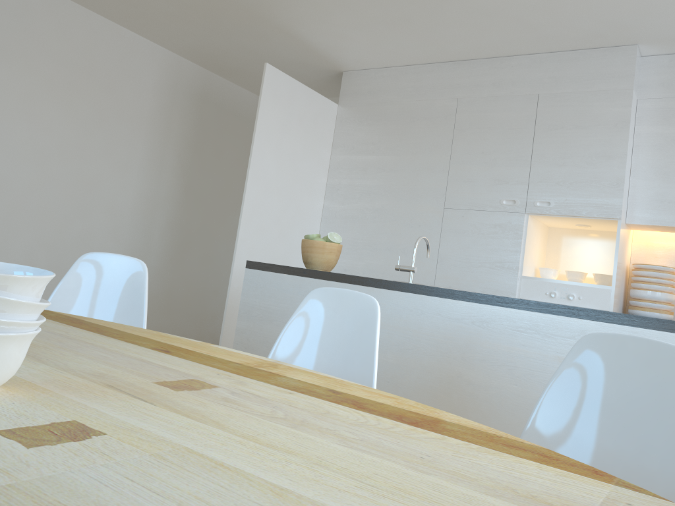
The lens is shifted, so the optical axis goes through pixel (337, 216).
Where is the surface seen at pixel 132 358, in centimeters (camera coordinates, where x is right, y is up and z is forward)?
(-39, -27, 110)

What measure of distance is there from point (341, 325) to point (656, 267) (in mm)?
2912

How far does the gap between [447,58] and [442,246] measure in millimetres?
1447

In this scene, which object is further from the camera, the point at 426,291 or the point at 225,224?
the point at 225,224

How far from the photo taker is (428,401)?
2.29m

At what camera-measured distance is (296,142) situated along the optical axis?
460cm

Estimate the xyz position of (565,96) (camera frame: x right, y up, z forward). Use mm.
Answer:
(1564, 820, 3994)

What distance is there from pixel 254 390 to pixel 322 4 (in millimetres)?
3360

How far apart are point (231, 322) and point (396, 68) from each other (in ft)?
7.91

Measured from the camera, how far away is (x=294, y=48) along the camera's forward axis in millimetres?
4719

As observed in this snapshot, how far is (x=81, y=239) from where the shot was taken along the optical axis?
4.61 m

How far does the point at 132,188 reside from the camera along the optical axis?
4.97 m

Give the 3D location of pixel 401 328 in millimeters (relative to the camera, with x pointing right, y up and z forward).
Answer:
(263, -464, 2409)

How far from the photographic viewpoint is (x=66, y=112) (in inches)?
175

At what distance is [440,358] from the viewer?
2296 millimetres

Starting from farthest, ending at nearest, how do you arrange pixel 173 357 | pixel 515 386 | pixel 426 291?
pixel 426 291 → pixel 515 386 → pixel 173 357

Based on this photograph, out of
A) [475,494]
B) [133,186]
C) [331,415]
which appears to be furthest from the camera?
[133,186]

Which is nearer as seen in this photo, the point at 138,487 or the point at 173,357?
the point at 138,487

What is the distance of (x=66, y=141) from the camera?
14.6 ft

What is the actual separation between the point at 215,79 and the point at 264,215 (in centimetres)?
199

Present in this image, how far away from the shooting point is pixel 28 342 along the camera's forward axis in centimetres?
75

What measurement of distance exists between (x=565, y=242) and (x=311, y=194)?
201cm

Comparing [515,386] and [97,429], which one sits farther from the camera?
[515,386]
